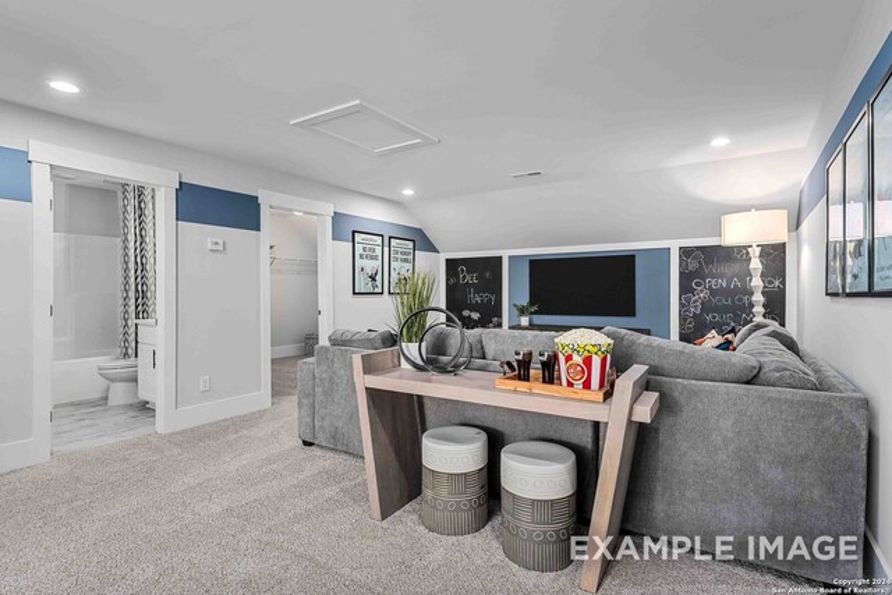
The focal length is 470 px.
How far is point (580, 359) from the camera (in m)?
1.72
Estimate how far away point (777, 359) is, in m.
1.80
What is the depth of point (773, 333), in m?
2.57
